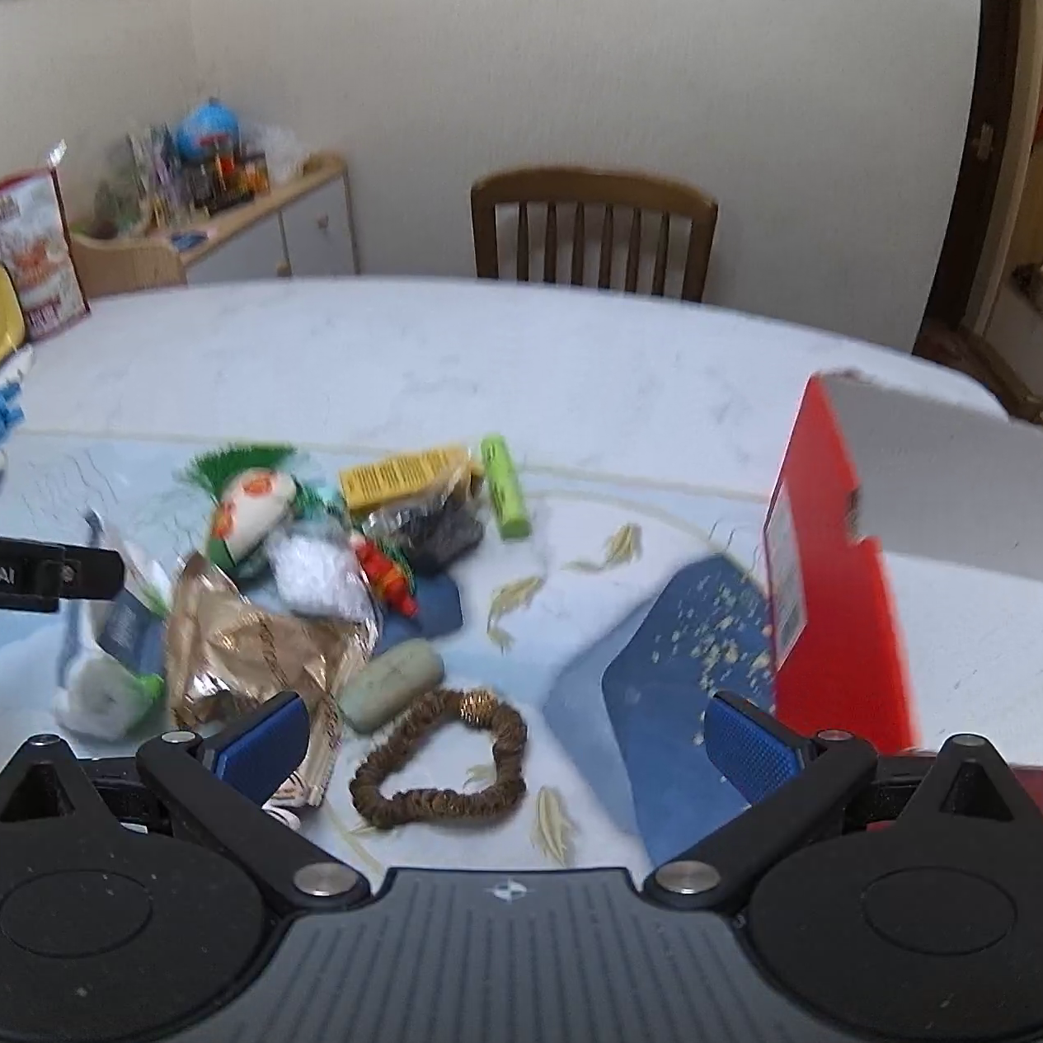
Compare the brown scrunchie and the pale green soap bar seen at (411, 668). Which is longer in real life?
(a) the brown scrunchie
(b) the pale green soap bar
(a) the brown scrunchie
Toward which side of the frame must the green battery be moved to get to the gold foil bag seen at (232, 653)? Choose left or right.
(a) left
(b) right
(a) left
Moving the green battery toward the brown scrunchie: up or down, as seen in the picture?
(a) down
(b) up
(a) down
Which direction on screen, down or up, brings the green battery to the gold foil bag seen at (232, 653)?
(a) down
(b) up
(a) down
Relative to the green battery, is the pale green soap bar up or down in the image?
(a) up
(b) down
(b) down
